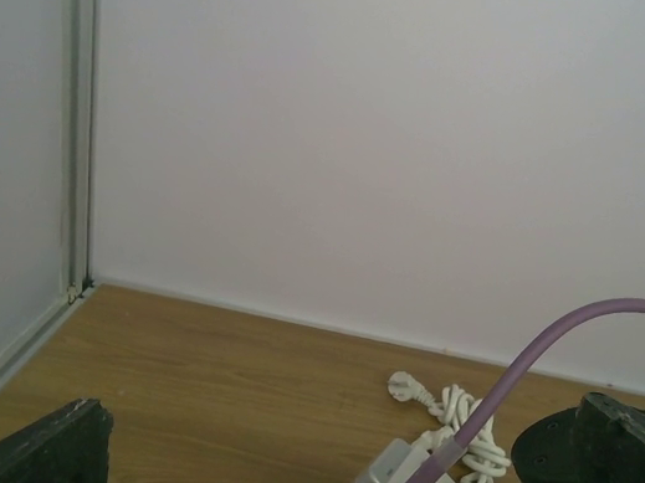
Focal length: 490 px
Would you say pixel <546, 464> is behind pixel <390, 473>, depth-wise, from the camera's view? Return a boolean. Answer: false
distance camera pixel <419, 293>
Report lengths in cm. Answer: 68.6
Camera distance of pixel <625, 54>? Report lengths in cm. Answer: 54.4
how far apart pixel <546, 464> and pixel <513, 210>
Report lengths in cm. Answer: 47.7
Please give distance of pixel <224, 217> from pixel <261, 133>. Report lengths in cm. Answer: 12.6
